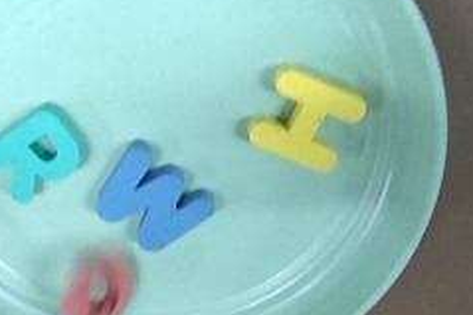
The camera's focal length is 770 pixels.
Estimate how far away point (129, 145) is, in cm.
27.7
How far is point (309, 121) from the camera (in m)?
0.261
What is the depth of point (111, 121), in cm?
27.4
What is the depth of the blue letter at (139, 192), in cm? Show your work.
True span ≈ 3.6 cm
Edge pixels: (113, 171), (189, 231)
Span in the image = √((189 - 113)² + (231 - 171)²) = 97 px
Depth = focal length × true span / span in the image = 770 × 3.6 / 97 = 28.6 cm
